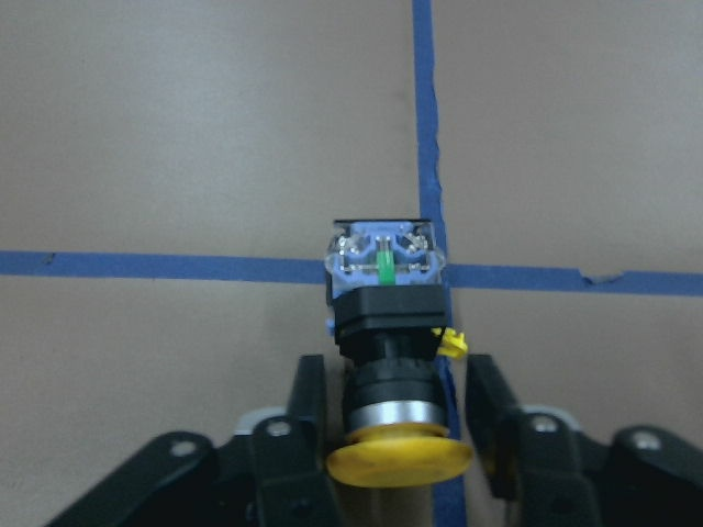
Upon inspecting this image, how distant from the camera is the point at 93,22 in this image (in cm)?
25.0

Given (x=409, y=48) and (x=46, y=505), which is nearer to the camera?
(x=46, y=505)

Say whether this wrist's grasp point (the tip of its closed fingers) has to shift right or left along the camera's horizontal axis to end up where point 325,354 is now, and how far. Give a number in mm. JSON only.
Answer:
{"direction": "left", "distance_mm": 23}

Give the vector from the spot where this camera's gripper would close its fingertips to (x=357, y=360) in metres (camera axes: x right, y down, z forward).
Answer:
(-0.012, -0.009, -0.006)

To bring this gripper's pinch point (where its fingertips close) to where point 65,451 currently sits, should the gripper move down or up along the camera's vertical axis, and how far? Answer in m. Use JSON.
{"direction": "down", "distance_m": 0.018}

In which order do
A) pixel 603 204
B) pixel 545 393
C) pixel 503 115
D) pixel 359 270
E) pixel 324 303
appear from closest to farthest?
pixel 545 393
pixel 359 270
pixel 324 303
pixel 603 204
pixel 503 115

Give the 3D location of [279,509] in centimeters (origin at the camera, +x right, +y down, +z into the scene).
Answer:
(-1.3, 4.1, 8.6)

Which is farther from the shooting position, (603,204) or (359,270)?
(603,204)

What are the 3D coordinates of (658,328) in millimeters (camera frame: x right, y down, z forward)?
(106, 24, 182)

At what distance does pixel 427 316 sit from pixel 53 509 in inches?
3.85

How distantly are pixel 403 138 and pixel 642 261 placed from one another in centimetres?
10.6

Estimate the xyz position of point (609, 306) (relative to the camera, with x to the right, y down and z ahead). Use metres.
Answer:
(0.090, 0.016, 0.185)

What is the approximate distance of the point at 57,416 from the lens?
15.8 centimetres

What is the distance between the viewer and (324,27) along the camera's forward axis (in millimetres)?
255

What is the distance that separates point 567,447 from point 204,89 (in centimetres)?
20.4

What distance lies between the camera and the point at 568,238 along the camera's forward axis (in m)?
0.20

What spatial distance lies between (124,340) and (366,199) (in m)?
0.10

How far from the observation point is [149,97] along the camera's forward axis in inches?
8.92

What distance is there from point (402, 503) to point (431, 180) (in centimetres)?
12.1

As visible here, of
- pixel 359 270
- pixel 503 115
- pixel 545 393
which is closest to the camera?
pixel 545 393

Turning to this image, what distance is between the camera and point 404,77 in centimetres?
24.0

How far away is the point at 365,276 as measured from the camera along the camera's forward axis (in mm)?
155

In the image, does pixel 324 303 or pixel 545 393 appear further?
pixel 324 303

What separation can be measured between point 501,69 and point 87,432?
22.7 cm

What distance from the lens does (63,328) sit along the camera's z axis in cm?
17.2

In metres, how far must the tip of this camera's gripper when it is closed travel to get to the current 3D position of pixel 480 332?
0.04

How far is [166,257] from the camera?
0.19m
